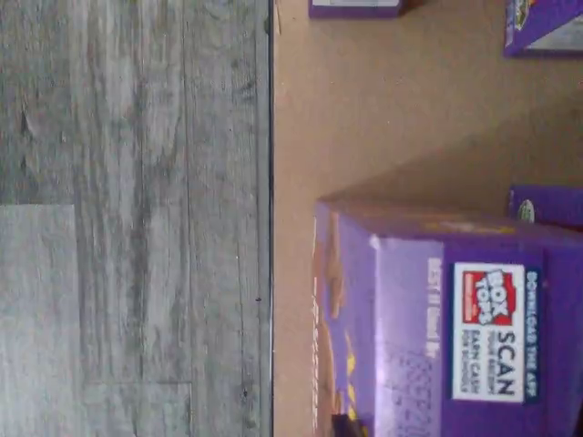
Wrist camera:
nearer to lens (the spot at pixel (60, 200) / the spot at pixel (383, 78)) = spot at pixel (383, 78)
the spot at pixel (60, 200) to the spot at pixel (158, 118) dist (mm) = 87
the spot at pixel (373, 183) or the spot at pixel (165, 20) farther away = spot at pixel (165, 20)
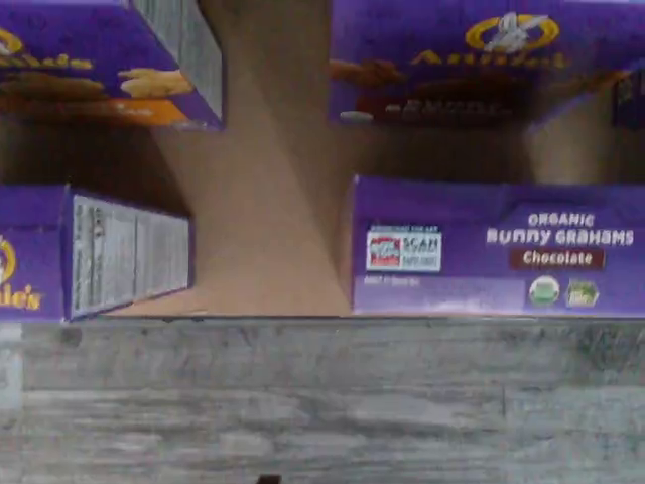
the spot at pixel (41, 62) to the spot at pixel (259, 136) dist (mm) = 161
the spot at pixel (137, 448) or the spot at pixel (172, 311) farther away = spot at pixel (137, 448)
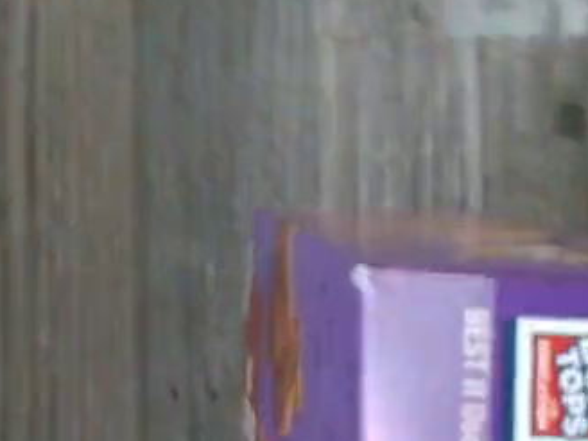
the spot at pixel (583, 171) to the spot at pixel (106, 237) dist (mm) = 217
